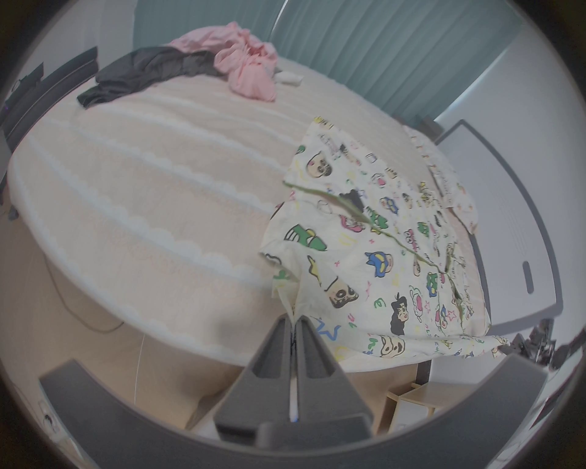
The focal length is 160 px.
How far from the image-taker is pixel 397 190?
0.326 metres

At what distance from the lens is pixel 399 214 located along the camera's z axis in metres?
0.283

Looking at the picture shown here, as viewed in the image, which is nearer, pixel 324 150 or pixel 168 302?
pixel 168 302

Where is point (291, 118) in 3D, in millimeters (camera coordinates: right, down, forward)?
(-2, -241, 285)

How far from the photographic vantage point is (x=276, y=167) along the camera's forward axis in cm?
20.8

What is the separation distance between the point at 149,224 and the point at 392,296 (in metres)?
0.297

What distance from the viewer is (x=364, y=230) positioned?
8.19 inches

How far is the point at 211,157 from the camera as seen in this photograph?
0.174 m

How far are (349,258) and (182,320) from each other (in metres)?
0.180

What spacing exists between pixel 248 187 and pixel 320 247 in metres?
0.107

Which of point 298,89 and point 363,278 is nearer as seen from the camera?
point 363,278

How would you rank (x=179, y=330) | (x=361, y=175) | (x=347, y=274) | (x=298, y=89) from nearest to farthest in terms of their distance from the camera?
1. (x=179, y=330)
2. (x=347, y=274)
3. (x=361, y=175)
4. (x=298, y=89)

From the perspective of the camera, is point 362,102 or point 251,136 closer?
point 251,136

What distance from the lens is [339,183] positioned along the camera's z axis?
22.7cm

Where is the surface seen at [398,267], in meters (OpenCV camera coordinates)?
(0.163, 0.051, 0.213)

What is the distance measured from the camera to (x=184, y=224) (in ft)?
0.430

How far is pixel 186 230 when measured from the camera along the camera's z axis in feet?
0.426

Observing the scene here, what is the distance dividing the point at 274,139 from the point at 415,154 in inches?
31.97

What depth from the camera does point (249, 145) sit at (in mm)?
207

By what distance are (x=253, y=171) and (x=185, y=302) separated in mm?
162

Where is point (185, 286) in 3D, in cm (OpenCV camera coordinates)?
(-8.9, 4.4, 11.4)

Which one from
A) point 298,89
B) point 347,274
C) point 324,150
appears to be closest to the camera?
point 347,274

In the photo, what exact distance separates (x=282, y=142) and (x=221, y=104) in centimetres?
15.1
